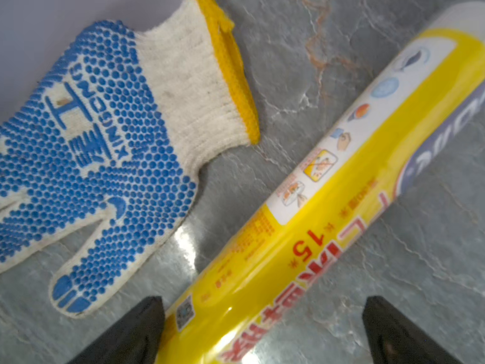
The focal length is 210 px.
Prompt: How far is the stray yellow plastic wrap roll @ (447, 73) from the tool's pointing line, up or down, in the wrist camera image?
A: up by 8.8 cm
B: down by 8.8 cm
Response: A

